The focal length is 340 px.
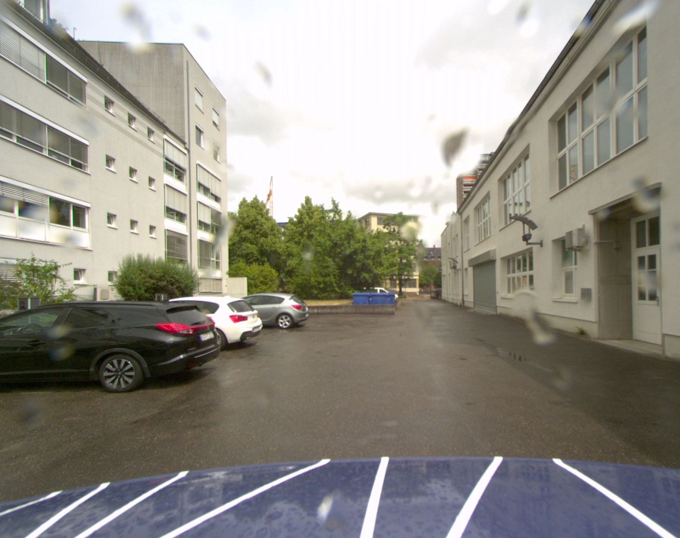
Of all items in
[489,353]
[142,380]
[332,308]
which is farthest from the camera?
[332,308]

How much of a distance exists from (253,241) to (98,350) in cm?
3839

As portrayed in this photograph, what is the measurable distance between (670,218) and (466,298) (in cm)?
2235

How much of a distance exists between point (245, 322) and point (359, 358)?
3372mm

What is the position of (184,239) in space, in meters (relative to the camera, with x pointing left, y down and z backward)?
(11.20, -2.11, -27.12)

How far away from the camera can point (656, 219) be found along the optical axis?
23.3ft

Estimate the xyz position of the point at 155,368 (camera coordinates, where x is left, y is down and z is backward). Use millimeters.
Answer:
(2876, 1605, -5747)

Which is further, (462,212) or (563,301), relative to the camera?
(462,212)

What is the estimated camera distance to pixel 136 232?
21.9 metres

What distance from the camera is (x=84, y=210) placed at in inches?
727

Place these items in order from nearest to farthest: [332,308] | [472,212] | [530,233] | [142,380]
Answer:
1. [142,380]
2. [530,233]
3. [332,308]
4. [472,212]

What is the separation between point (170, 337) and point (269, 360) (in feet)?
9.66

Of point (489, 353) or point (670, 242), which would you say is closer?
point (670, 242)

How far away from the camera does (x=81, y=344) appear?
5.86 m

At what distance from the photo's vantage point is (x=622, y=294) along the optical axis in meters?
7.86

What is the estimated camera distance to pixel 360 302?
2361cm

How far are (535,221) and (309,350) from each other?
991 centimetres

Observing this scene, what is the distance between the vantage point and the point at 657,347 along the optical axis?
6924 mm

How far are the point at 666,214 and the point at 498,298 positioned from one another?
12.4 m

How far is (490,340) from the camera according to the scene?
1012 centimetres

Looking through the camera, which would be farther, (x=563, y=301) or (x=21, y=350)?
(x=563, y=301)

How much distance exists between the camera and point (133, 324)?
5984 mm

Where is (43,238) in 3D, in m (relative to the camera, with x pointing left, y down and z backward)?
(12.32, -1.22, -16.30)
